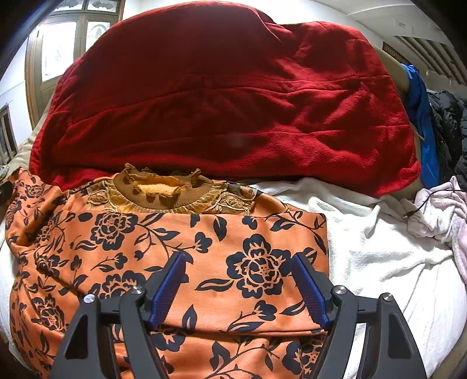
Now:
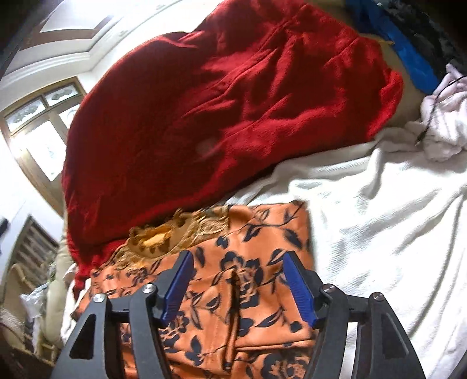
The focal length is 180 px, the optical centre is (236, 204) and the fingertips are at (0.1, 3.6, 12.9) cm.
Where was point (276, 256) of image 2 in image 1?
[307, 253]
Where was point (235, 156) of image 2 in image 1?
[276, 151]
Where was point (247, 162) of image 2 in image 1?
[284, 162]
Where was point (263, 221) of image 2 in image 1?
[296, 219]
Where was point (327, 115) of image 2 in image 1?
[358, 163]
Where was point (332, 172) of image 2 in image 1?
[344, 206]
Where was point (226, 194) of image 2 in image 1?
[249, 179]
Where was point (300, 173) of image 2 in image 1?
[319, 194]
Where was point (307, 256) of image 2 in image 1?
[328, 261]
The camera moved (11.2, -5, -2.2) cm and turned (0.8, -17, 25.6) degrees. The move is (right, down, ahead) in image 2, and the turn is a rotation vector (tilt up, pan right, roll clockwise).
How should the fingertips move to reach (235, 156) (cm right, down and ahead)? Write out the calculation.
Same point in image 1: (276, 151)
Lens distortion: small
With the camera's turn undone = (276, 151) rotated by (-0.8, 17, -25.6) degrees = (305, 123)
Shift in x = 305 - 235 = 70 px
Pixels from centre = 305 - 236 = 69 px
Depth = (focal length × move right - pixels from centre × move ahead) / shift = (180 × 11.2 - 69 × (-2.2)) / 70 = (2016 - (-151.8)) / 70 = 2167.8 / 70 = 31.0 cm
Right of the camera ≈ -0.3 cm
Down from the camera ≈ -8.5 cm
From the fingertips = (right, down, depth) - fingertips = (-0.3, -8.5, 31.0) - (0.1, 3.6, 12.9) = (-0.4, -12.1, 18.1) cm
Is that point where the fingertips would close? no
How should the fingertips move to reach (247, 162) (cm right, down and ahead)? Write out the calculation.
Same point in image 1: (284, 162)
Lens distortion: small
With the camera's turn undone = (284, 162) rotated by (-0.8, 17, -25.6) degrees = (319, 129)
Shift in x = 319 - 247 = 72 px
Pixels from centre = 319 - 236 = 83 px
Depth = (focal length × move right - pixels from centre × move ahead) / shift = (180 × 11.2 - 83 × (-2.2)) / 72 = (2016 - (-182.6)) / 72 = 2198.6 / 72 = 30.5 cm
Right of the camera ≈ 1.9 cm
Down from the camera ≈ -7.4 cm
From the fingertips = (right, down, depth) - fingertips = (1.9, -7.4, 30.5) - (0.1, 3.6, 12.9) = (1.8, -11.0, 17.6) cm
Is that point where the fingertips would close? no
